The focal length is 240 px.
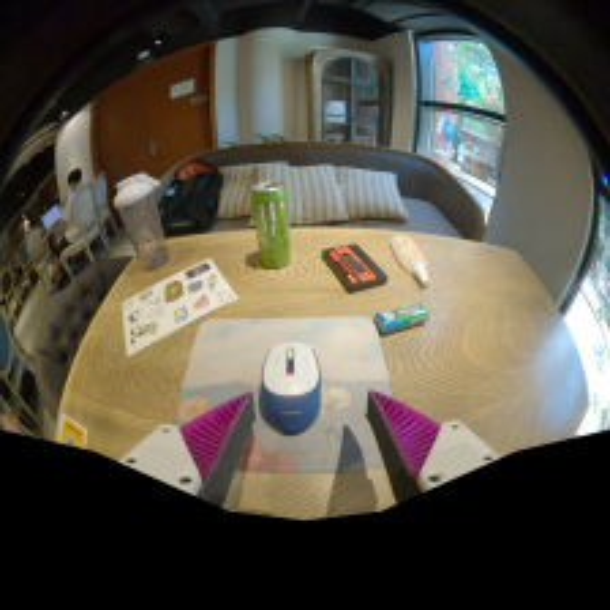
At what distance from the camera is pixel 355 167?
122.0 cm

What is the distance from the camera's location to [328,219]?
105.2 cm

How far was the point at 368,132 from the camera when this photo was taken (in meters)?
2.03

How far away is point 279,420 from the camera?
0.22 m

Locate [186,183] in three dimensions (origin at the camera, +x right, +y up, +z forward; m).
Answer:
(-0.709, 0.719, 1.158)

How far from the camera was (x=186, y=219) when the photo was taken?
1.03 m

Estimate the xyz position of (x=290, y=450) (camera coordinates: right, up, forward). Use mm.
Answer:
(-16, -155, 218)

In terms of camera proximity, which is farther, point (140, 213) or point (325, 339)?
point (140, 213)

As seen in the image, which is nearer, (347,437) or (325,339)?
(347,437)

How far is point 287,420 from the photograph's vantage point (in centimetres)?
22.1

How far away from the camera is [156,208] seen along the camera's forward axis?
15.59 inches

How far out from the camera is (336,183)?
1123 mm

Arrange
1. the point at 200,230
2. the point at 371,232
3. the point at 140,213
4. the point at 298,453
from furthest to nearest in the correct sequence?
the point at 200,230 > the point at 371,232 > the point at 140,213 > the point at 298,453

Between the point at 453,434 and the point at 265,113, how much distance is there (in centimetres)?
286.4

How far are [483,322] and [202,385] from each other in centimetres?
46.0

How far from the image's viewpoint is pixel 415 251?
446 millimetres

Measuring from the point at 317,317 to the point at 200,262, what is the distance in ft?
0.93

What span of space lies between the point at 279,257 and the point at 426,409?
0.34m

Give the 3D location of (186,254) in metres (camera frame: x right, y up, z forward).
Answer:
(-0.273, 0.114, 0.491)

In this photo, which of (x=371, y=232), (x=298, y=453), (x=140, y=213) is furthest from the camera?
(x=371, y=232)

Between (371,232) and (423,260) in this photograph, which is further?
(371,232)

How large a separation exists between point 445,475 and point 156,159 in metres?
3.46

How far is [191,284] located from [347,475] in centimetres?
39.9
